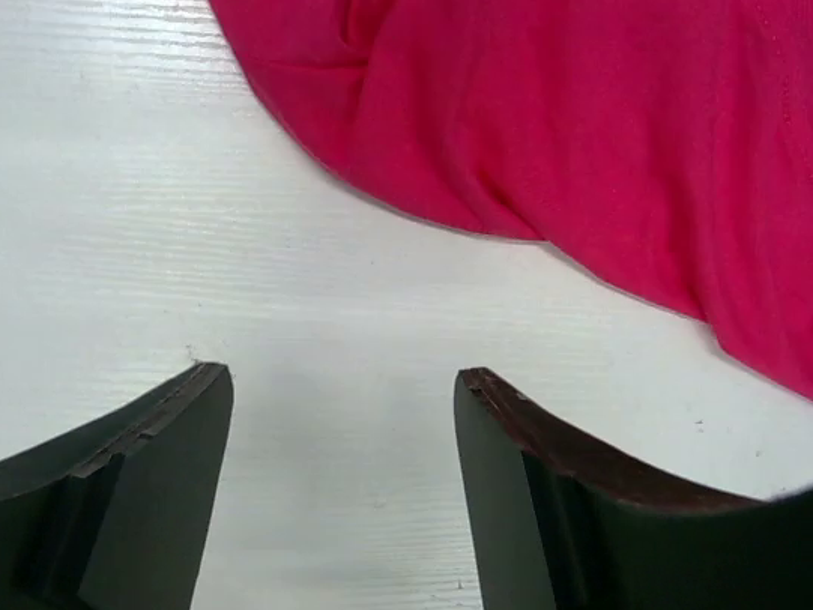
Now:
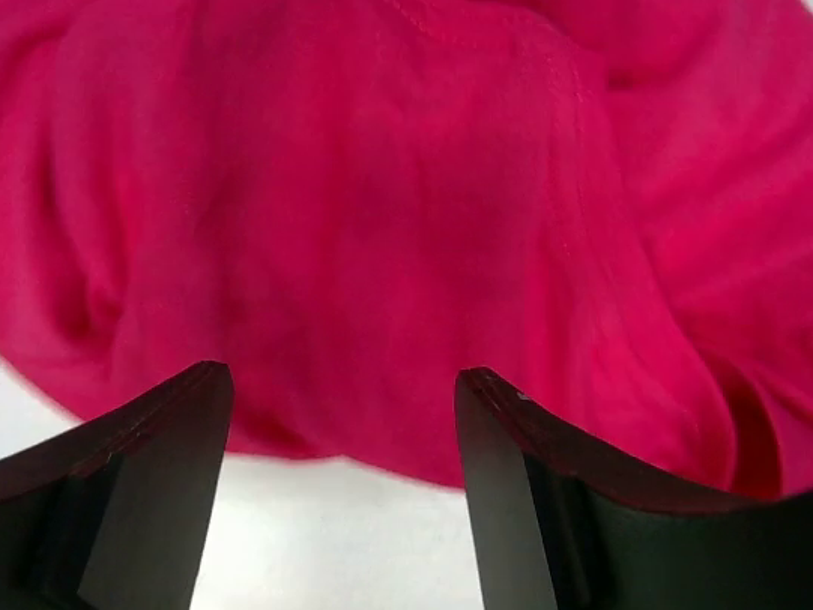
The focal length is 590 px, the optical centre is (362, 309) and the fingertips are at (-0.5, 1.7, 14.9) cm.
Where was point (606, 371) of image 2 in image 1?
[787, 157]
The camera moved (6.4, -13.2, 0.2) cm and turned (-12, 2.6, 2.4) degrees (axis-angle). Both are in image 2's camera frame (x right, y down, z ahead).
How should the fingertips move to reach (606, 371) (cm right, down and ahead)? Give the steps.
Same point in image 1: (787, 157)
Lens distortion: small
With the camera's turn undone = (787, 157) rotated by (12, -2.6, -2.4) degrees = (771, 4)
Parallax in y = 4 − 371 = -367 px
Pixels from centre = 4 − 309 = -305 px
Depth = (focal length × move down − pixels from centre × move ahead) ÷ parallax = (590 × (-13.2) − (-305) × 0.2) ÷ (-367) = (-7788 − (-61)) ÷ (-367) = -7727 ÷ (-367) = 21.1 cm
Right of the camera = (x − centre x) × depth ÷ focal length = (606 − 362) × 21.1 ÷ 590 = 8.7 cm
Down from the camera = (y − centre y) × depth ÷ focal length = (371 − 309) × 21.1 ÷ 590 = 2.2 cm
From the fingertips = (right, down, depth) − fingertips = (8.7, 2.2, 21.1) − (-0.5, 1.7, 14.9) = (9.2, 0.5, 6.2) cm
If I closed now, would that point be between the fingertips? no
